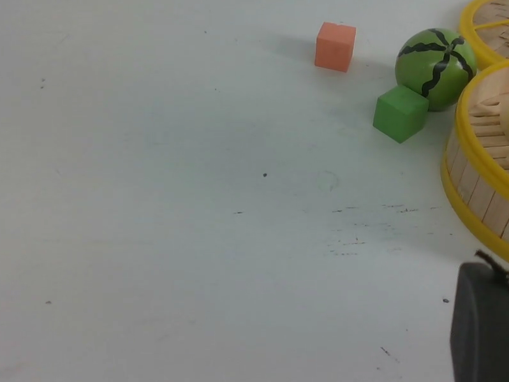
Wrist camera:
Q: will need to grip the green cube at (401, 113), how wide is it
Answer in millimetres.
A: 52
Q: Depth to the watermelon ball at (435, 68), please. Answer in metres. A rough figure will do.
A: 0.52
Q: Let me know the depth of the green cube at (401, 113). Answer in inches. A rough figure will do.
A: 20
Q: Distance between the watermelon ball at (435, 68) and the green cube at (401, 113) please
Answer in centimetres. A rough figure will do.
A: 5
